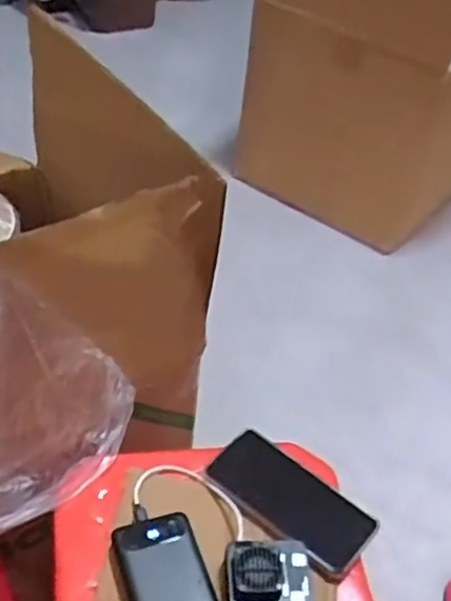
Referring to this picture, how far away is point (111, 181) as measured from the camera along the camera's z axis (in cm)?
107.2

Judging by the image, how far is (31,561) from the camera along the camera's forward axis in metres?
0.893

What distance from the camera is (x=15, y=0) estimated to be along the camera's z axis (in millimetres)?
2602

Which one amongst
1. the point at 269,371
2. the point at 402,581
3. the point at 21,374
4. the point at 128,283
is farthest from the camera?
the point at 269,371

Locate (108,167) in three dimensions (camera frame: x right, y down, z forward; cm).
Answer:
(-17.3, -19.3, 104.4)

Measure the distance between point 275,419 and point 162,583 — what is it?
875 millimetres

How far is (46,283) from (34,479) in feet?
0.682

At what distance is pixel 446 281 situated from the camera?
1.592 meters

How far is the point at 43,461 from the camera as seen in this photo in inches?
28.87

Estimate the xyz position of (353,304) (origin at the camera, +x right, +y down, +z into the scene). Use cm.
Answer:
(26.9, 1.1, 149.3)

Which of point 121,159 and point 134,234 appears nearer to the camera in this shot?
point 134,234

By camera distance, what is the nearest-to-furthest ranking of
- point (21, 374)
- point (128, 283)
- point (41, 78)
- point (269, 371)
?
point (21, 374) < point (128, 283) < point (41, 78) < point (269, 371)

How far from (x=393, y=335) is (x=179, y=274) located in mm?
840

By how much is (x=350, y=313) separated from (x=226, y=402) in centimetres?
32.5

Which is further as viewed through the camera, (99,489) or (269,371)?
(269,371)

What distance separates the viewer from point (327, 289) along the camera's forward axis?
4.914 ft

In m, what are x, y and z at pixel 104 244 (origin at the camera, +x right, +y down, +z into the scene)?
(-0.119, -0.054, 0.693)

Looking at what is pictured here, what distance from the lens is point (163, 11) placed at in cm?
255.3

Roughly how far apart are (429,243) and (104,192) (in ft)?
2.746

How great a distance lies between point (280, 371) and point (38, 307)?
0.868 meters

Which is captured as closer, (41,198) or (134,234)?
(134,234)

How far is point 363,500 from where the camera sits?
1.337 m

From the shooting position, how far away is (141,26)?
2596 mm
